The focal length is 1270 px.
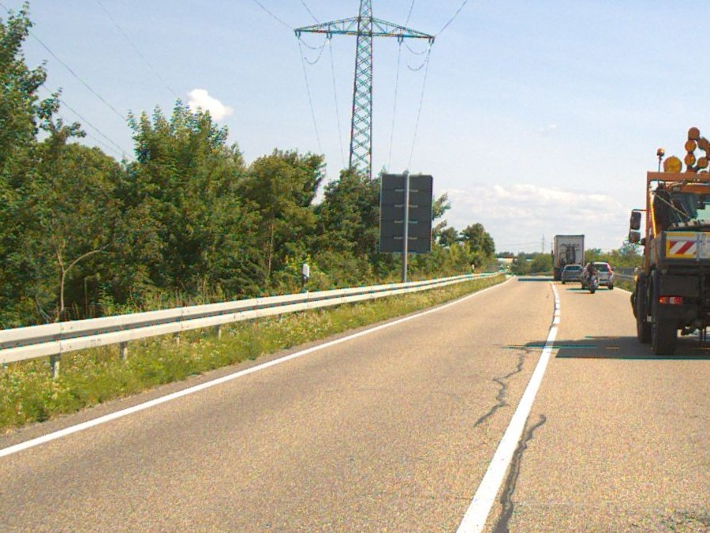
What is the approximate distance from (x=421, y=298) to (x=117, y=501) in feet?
103

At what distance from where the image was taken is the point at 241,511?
25.9ft

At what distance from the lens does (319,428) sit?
11516mm

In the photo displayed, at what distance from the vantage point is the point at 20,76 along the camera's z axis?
2868 cm

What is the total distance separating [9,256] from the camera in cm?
3005

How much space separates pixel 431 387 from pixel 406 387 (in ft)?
1.08

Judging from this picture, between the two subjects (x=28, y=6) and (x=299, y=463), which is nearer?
(x=299, y=463)

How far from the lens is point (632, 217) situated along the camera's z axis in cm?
2024

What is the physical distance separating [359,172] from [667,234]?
45.6 m

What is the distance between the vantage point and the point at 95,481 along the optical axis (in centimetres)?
891

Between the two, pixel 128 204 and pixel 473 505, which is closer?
pixel 473 505

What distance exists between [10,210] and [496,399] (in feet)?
54.5

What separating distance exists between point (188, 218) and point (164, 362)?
958 inches

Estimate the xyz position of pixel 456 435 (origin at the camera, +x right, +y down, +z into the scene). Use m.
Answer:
(0.89, 1.42, 11.17)

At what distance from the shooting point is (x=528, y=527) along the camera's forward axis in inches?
287

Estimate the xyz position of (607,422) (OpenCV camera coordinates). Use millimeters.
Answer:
(2429, 1426, 12088)

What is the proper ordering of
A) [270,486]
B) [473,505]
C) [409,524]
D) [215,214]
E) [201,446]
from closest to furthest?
1. [409,524]
2. [473,505]
3. [270,486]
4. [201,446]
5. [215,214]

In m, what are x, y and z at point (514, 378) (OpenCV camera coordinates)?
(2.08, 1.39, 16.54)

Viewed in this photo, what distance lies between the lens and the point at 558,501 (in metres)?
8.11

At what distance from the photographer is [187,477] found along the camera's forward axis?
29.7 feet

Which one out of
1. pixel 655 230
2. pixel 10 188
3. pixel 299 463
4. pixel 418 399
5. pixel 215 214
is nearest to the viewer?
pixel 299 463

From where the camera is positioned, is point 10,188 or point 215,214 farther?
point 215,214

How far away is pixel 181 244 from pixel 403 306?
742cm
